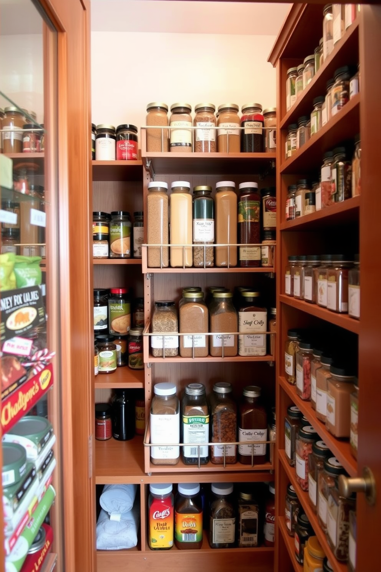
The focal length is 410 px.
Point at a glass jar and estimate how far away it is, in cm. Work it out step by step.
Position in the image: (157, 225)
Edges: (157, 180), (158, 268)
Apparent size = sqrt((158 - 157)**2 + (268 - 180)**2) = 88 px
True size ~ 20.0 cm
Distance from the camera = focal length * true size / apparent size = 410 * 20.0 / 88 = 93.2 cm
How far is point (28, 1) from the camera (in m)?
0.53
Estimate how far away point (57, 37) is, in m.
0.58
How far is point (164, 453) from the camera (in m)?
0.98
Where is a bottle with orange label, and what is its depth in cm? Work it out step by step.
Position in the image: (188, 516)
Edges: (188, 483), (188, 549)
Apparent size = 549 - 483 = 66 px
True size ~ 16.2 cm
Distance from the camera = focal length * true size / apparent size = 410 * 16.2 / 66 = 100.6 cm
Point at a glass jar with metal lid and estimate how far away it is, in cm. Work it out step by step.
Position in the image: (316, 469)
Edges: (313, 511), (320, 441)
Apparent size = sqrt((320 - 313)**2 + (511 - 441)**2) = 70 px
True size ~ 12.5 cm
Distance from the camera = focal length * true size / apparent size = 410 * 12.5 / 70 = 73.2 cm
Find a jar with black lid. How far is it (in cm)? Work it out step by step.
Position in the image: (100, 310)
Edges: (99, 333), (100, 288)
Apparent size = sqrt((100 - 99)**2 + (333 - 288)**2) = 45 px
True size ~ 11.6 cm
Distance from the camera = focal length * true size / apparent size = 410 * 11.6 / 45 = 105.7 cm
